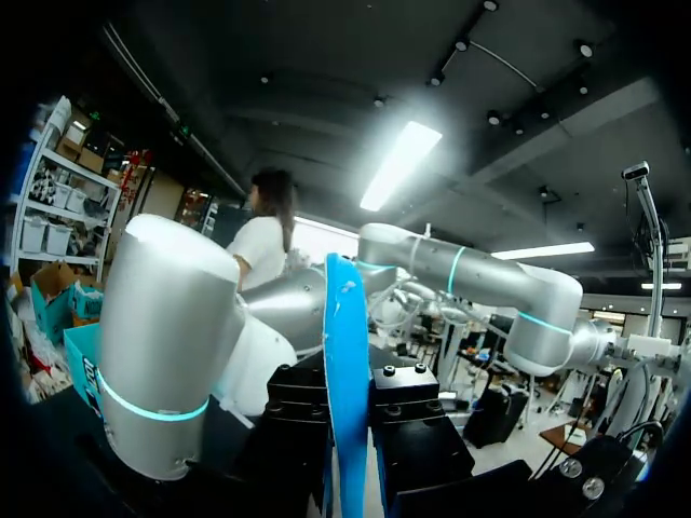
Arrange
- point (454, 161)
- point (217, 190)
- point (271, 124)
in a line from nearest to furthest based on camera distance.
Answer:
point (454, 161) → point (271, 124) → point (217, 190)

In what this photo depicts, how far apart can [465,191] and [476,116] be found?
1.014 m

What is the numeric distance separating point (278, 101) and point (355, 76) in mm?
999

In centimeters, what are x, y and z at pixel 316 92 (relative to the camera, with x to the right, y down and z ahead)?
(-35.0, -174.7, 180.9)

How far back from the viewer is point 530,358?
267 mm

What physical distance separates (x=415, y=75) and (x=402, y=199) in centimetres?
212.5

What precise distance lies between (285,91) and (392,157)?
139.2 centimetres

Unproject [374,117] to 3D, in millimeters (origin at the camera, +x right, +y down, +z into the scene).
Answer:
(233, -1519, 1989)

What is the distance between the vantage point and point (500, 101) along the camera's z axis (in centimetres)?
122.6

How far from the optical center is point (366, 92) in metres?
1.693

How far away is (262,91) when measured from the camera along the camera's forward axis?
6.056 ft

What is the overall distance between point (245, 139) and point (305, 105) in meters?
1.575

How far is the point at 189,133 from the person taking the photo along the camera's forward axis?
7.286ft

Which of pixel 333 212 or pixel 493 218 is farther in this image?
pixel 333 212

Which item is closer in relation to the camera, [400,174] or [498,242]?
[400,174]

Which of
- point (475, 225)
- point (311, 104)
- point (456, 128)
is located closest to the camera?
point (456, 128)

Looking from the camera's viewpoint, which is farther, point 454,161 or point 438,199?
point 438,199

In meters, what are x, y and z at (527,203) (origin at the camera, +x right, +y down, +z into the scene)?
(2.321, -0.809, 2.274)

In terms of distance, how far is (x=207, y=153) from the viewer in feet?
8.911

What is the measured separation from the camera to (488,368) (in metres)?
1.732

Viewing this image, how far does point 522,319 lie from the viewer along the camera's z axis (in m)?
0.304

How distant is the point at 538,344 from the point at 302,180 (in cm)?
395.1

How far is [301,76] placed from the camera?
5.308 ft
